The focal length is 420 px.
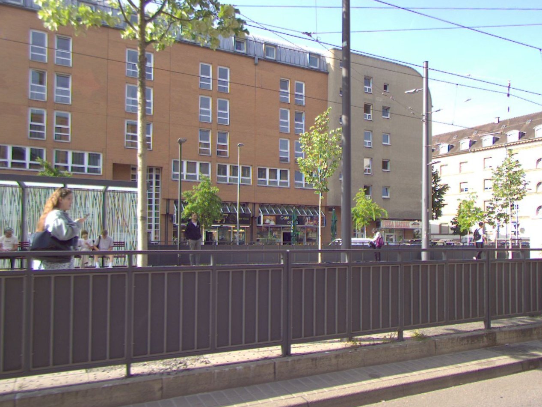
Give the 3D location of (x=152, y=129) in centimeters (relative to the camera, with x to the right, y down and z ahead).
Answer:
(-972, -578, 3498)

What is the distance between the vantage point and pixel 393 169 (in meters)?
45.1

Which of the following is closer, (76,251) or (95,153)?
(76,251)

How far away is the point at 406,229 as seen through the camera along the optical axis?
47.1 meters

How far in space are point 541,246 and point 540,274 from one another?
0.37 m

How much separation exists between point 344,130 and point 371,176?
4041cm

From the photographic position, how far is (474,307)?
5.14 meters

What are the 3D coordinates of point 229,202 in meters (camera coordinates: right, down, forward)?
(-3.72, -0.09, 38.36)

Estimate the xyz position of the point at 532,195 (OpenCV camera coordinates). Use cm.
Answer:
(3663, -105, 5845)

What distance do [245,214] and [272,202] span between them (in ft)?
21.0

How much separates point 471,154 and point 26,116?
60.7 meters

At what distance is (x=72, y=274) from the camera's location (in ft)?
10.3

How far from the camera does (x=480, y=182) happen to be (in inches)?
2551

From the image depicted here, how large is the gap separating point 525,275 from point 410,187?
4222cm

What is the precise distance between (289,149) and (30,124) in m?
21.6

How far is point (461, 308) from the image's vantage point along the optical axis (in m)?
4.97

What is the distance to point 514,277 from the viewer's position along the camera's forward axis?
542 cm

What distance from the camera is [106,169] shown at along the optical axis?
3325 centimetres

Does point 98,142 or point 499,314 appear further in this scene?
point 98,142

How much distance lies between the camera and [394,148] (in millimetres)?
45315

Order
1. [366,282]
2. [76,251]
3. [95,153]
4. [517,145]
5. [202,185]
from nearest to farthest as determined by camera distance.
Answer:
1. [76,251]
2. [366,282]
3. [202,185]
4. [95,153]
5. [517,145]

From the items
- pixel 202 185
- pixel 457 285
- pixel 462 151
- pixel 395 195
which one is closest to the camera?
pixel 457 285

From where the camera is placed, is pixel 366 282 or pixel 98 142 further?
pixel 98 142
